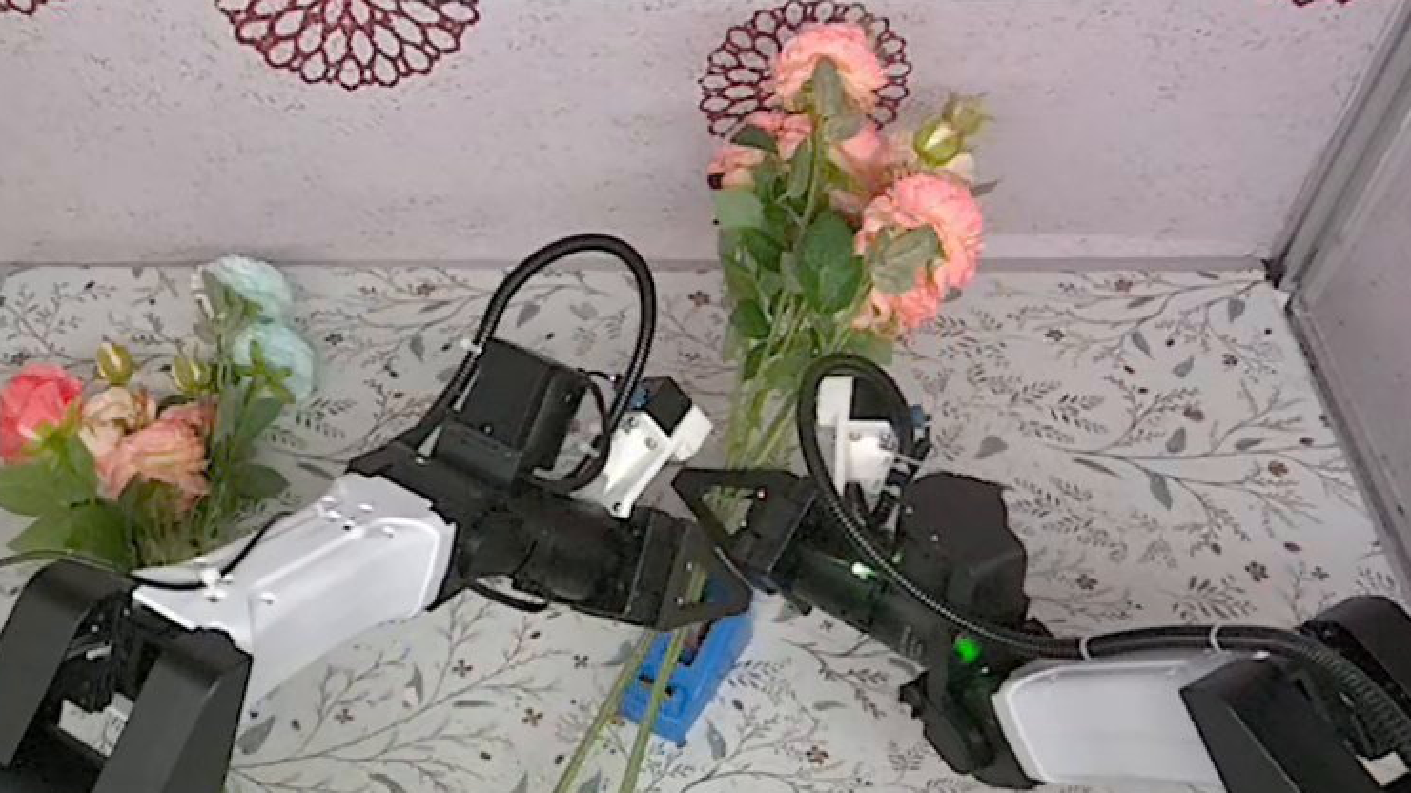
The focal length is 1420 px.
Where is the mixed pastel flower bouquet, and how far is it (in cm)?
(163, 452), 100.9 cm
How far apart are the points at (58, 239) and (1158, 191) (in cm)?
96.3
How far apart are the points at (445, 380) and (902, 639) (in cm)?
48.8
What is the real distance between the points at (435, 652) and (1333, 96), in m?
0.848
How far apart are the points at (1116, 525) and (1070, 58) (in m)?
0.371
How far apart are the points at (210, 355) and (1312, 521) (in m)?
0.851
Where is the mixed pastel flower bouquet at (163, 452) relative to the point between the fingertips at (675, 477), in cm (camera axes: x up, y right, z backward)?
1.2, -35.7, -10.3
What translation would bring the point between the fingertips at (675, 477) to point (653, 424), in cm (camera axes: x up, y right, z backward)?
3.5, -1.9, 6.2
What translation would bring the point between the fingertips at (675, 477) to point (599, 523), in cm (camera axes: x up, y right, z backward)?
-2.2, -5.1, 8.7
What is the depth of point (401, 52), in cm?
112.0
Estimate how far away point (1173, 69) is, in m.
1.136
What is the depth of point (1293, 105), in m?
1.169
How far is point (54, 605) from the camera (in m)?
0.529
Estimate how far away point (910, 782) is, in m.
0.941
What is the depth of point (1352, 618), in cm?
55.4
